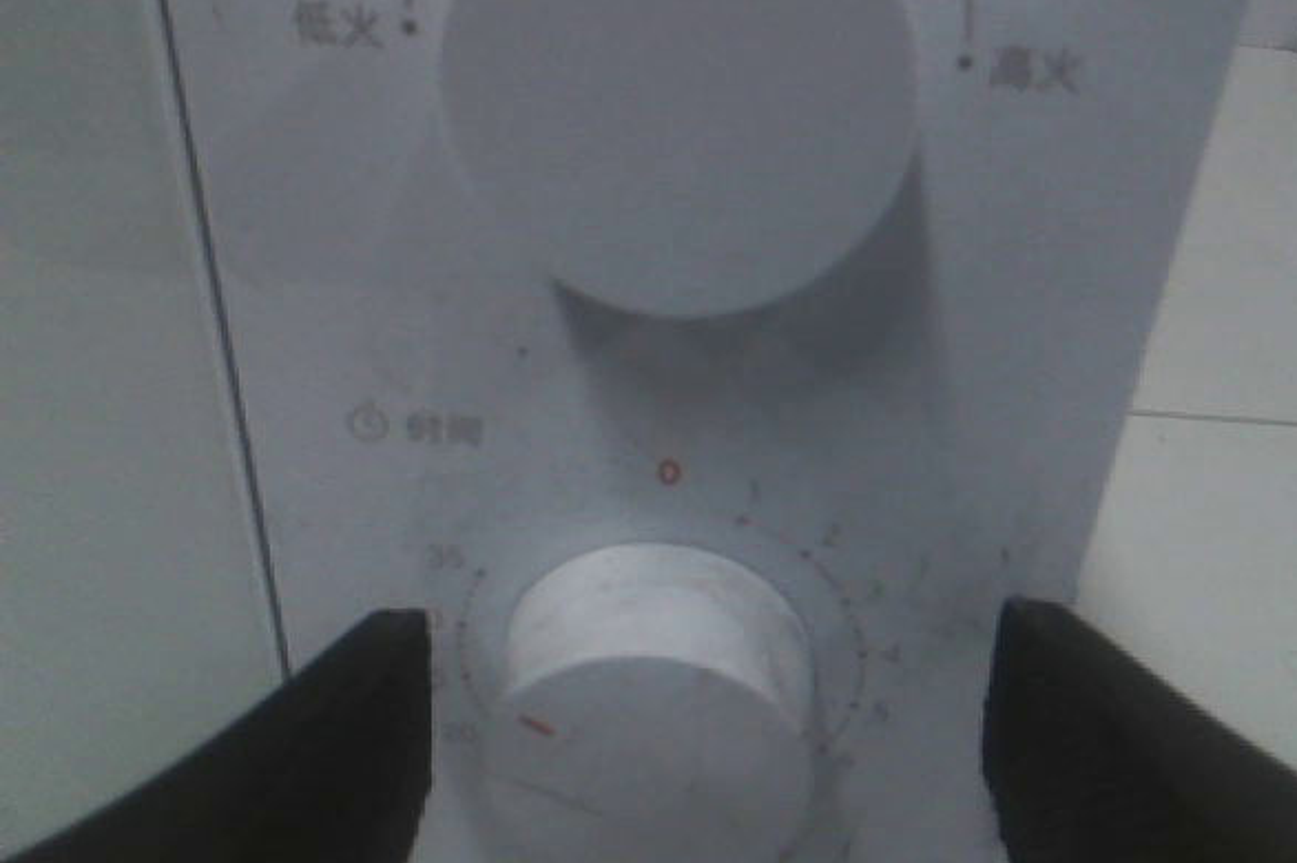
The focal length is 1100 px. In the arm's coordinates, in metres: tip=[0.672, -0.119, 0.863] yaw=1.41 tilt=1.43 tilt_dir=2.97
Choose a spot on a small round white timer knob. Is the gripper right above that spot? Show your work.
Small round white timer knob: at (654, 693)
Going straight down, the gripper lands at: (710, 684)
Offset right in the picture ≈ -0.006 m
Offset up in the picture ≈ -0.005 m
Picture right, in the arm's axes = (cos(yaw), sin(yaw)) = (cos(1.41), sin(1.41)) = (0.160, 0.987)
Picture up, in the arm's axes = (-sin(yaw), cos(yaw)) = (-0.987, 0.160)
Move = offset right × picture right + offset up × picture up = -0.006 × (0.160, 0.987) + (-0.005) × (-0.987, 0.160) = (0.004, -0.007) m
New position = tip + move = (0.672, -0.119) + (0.004, -0.007) = (0.676, -0.126) m
Length of the move = √(0.004² + (-0.007)²) = 0.008 m
Lined up (within 0.02 m)? 0.008 < 0.02, so yes
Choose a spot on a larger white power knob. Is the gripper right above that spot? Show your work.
Larger white power knob: at (676, 96)
Going straight down, the gripper lands at: (710, 684)
Offset right in the picture ≈ -0.010 m
Offset up in the picture ≈ -0.006 m (as if seen from straight overhead; perspective puts the point's pixel above the landing spot)
Picture right, in the arm's axes = (cos(yaw), sin(yaw)) = (cos(1.41), sin(1.41)) = (0.160, 0.987)
Picture up, in the arm's axes = (-sin(yaw), cos(yaw)) = (-0.987, 0.160)
Move = offset right × picture right + offset up × picture up = -0.010 × (0.160, 0.987) + (-0.006) × (-0.987, 0.160) = (0.004, -0.011) m
New position = tip + move = (0.672, -0.119) + (0.004, -0.011) = (0.676, -0.130) m
Length of the move = √(0.004² + (-0.011)²) = 0.012 m
Lined up (within 0.02 m)? 0.012 < 0.02, so yes
